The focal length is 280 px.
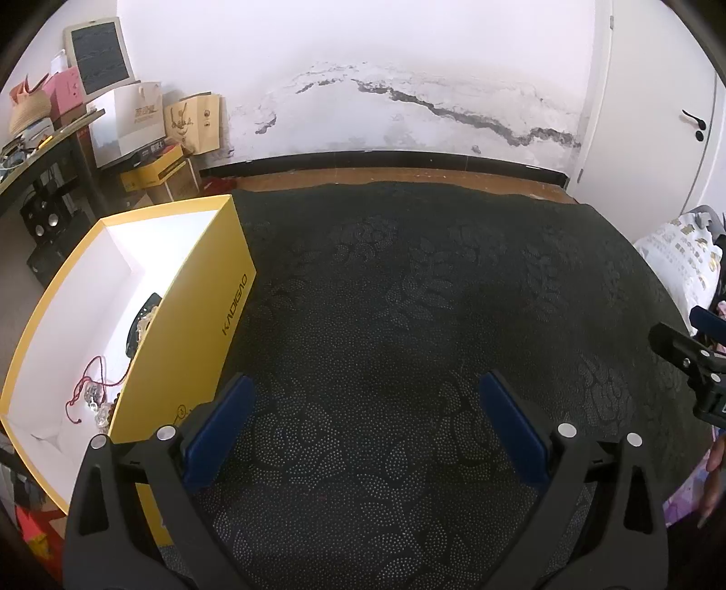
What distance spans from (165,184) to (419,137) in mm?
1366

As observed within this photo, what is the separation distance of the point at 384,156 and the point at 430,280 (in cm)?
140.9

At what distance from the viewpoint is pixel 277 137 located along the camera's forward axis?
4.459ft

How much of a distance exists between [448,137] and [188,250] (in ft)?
5.119

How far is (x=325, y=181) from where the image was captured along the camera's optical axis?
141.5cm

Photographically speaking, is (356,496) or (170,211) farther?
(170,211)

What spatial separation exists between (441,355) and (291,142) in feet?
5.079

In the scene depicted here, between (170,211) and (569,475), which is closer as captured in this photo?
(569,475)

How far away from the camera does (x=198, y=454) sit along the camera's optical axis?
6.2 cm

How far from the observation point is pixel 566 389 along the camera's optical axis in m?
0.214

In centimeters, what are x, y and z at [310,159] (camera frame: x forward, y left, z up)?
(147.4, 31.0, 78.8)

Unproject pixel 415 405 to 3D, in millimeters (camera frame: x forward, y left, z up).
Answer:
(217, -43, -93)

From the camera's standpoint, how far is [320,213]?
0.400 m

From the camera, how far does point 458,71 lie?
3.541ft

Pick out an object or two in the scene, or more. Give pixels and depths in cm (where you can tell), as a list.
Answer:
- dark floral-patterned bench (409, 295): 29.6 cm
- open yellow cardboard box (200, 318): 19.7 cm
- red cord necklace (89, 386)
- dark bracelet (142, 318)

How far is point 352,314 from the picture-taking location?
28.0 centimetres

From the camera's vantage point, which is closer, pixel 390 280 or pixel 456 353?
pixel 456 353

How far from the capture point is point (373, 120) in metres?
1.325
